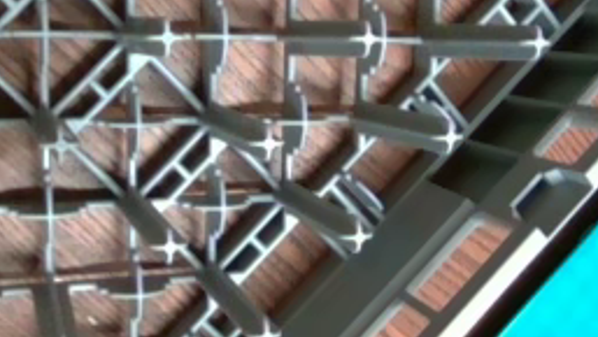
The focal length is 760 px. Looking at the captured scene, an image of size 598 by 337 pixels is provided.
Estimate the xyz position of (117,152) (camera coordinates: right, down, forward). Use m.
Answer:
(-0.082, -0.007, 0.336)

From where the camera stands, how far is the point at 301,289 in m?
0.384

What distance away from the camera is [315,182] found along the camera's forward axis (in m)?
0.376

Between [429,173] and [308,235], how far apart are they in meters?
0.069

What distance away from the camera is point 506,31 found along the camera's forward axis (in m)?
0.351

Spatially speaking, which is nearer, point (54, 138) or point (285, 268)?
point (54, 138)

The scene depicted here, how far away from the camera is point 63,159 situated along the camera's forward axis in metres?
0.328

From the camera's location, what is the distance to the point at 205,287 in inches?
13.52

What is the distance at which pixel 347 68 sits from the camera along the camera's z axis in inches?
14.58

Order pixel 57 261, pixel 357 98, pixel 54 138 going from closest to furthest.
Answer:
pixel 54 138 < pixel 57 261 < pixel 357 98

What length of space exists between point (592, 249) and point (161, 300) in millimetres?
252

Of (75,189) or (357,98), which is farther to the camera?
(357,98)

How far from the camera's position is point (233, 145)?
1.050 feet

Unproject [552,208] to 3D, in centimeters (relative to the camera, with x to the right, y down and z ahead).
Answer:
(10.3, 1.6, 31.6)

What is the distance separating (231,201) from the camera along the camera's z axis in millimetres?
354

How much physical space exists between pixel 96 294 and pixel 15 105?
0.094m

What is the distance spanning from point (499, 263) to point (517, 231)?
1.7cm

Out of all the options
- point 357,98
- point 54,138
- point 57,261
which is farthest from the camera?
point 357,98

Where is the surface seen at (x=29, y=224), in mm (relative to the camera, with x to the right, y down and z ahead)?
(-121, 25, 330)

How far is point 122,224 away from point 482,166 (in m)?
0.173

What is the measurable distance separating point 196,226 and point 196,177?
25 millimetres

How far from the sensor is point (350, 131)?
378 mm

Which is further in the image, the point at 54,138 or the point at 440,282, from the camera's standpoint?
the point at 440,282
